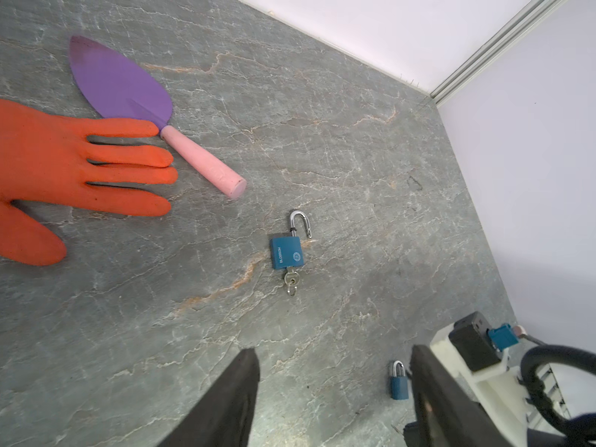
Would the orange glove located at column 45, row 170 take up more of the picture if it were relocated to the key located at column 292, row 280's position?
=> No
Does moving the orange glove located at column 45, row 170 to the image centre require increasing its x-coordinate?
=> Yes
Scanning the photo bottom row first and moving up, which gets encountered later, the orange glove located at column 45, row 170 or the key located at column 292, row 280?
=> The orange glove
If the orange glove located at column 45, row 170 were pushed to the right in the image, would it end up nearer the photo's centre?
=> Yes
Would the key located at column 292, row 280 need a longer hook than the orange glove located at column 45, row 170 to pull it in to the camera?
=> Yes
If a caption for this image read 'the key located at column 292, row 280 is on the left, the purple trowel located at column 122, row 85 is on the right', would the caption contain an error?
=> Yes
